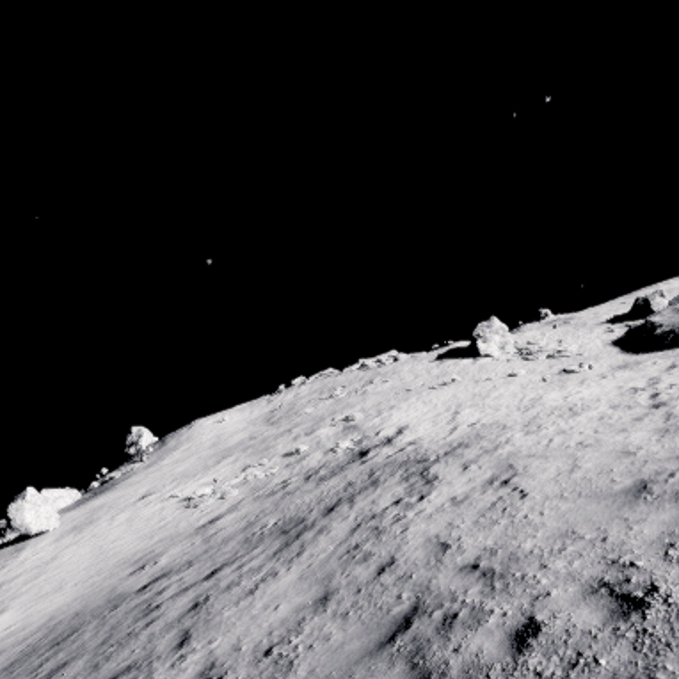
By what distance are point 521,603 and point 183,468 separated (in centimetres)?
3343

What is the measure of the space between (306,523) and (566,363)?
2715 cm

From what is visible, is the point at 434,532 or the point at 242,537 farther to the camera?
the point at 242,537

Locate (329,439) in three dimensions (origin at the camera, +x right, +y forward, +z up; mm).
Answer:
(-514, 31257, -5801)

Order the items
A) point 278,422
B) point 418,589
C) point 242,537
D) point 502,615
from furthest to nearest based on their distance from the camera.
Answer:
point 278,422 > point 242,537 > point 418,589 > point 502,615

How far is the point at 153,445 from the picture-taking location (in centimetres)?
5600

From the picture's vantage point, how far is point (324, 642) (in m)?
7.27

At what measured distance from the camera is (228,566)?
536 inches

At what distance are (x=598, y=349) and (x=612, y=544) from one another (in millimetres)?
36368

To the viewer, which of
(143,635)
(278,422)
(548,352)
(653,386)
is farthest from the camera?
(278,422)

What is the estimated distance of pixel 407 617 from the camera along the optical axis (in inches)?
269

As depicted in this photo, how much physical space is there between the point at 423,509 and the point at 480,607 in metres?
5.32

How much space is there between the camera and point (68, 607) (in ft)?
54.6

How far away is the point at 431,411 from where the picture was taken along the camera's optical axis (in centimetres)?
3093

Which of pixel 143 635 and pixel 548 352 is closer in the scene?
pixel 143 635

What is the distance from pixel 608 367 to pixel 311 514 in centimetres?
2317

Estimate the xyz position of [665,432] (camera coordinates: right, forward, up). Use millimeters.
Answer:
(6540, 10939, -1924)

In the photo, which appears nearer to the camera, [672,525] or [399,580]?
[672,525]

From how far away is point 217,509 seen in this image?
23.8 metres

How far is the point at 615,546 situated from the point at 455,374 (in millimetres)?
35381

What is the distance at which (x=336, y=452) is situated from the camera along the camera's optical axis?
90.1 feet

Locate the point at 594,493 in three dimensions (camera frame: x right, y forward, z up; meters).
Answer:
(4.10, 8.69, -2.51)

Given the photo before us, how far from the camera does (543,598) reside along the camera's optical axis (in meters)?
5.79
